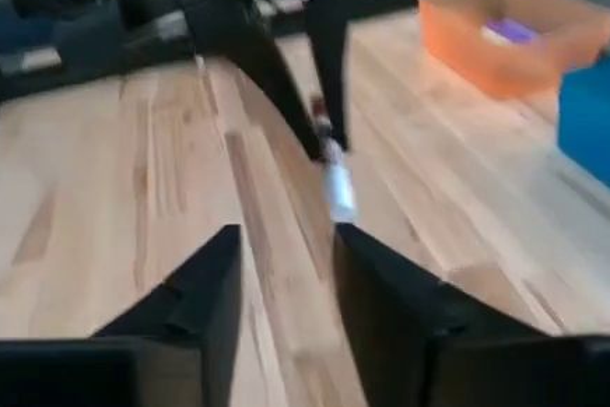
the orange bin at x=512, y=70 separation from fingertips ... 45.0 cm
